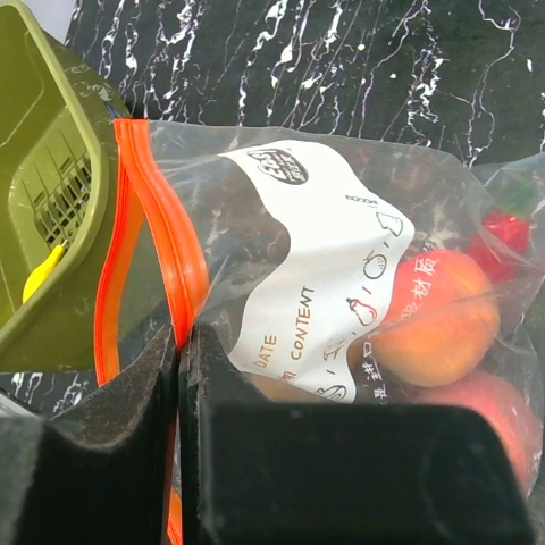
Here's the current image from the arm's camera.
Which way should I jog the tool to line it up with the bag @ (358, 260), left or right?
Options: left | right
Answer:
right
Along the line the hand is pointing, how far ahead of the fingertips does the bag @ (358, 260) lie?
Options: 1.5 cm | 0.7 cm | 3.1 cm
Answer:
3.1 cm
